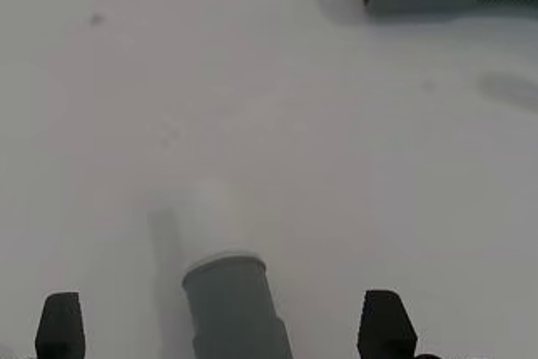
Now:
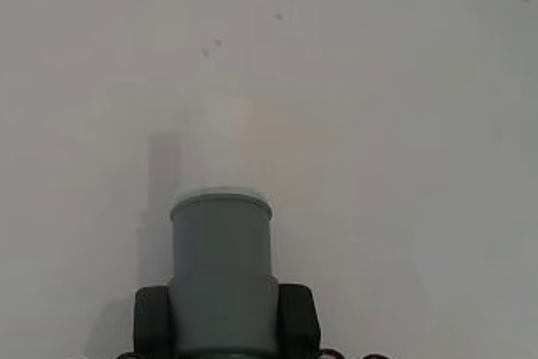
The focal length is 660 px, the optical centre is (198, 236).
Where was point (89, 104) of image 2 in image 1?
[67, 189]
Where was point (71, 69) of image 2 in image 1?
[51, 160]
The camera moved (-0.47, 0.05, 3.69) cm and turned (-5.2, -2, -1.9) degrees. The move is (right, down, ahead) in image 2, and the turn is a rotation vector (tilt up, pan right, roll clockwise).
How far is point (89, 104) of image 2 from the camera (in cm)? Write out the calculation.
In image 1: (67, 189)
Lens distortion: small
With the camera's turn undone = (67, 189) rotated by (5.2, 2, 1.9) degrees = (92, 125)
Disparity in y = 125 - 104 = 21 px
Pixels from centre = 125 - 236 = -111 px
Depth = (focal length * move down - pixels from centre * move ahead) / disparity = (660 * 0.05 - (-111) * 3.69) / 21 = (33 - (-409.59)) / 21 = 442.59 / 21 = 21.1 cm
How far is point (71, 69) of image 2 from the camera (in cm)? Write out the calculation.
In image 1: (51, 160)
Lens distortion: small
With the camera's turn undone = (51, 160) rotated by (5.2, 2, 1.9) degrees = (77, 95)
Disparity in y = 95 - 69 = 26 px
Pixels from centre = 95 - 236 = -141 px
Depth = (focal length * move down - pixels from centre * move ahead) / disparity = (660 * 0.05 - (-141) * 3.69) / 26 = (33 - (-520.29)) / 26 = 553.29 / 26 = 21.3 cm
